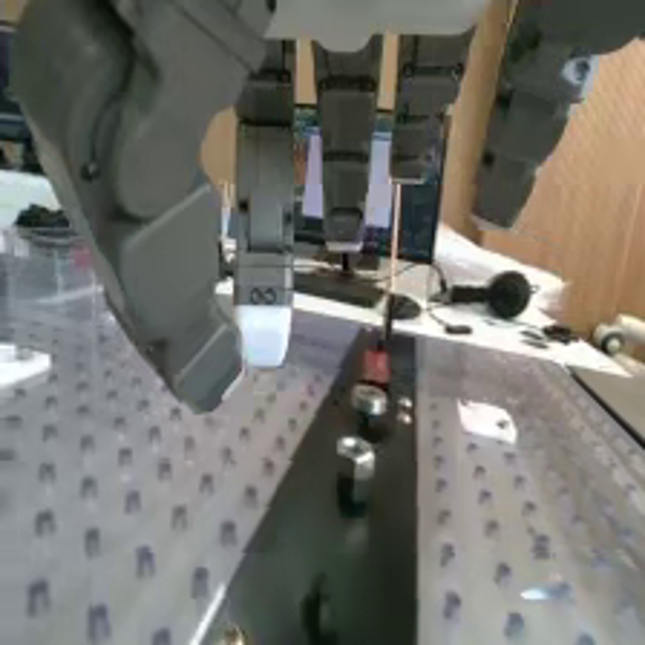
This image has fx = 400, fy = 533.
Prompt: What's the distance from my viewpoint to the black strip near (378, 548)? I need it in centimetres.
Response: 17.0

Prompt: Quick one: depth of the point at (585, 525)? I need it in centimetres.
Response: 21.5

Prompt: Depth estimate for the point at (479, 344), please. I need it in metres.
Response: 0.818

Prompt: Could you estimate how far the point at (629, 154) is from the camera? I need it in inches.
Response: 94.5

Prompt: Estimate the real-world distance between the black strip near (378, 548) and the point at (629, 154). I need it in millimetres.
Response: 3007

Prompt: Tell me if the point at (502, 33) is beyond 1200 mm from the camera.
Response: Yes.

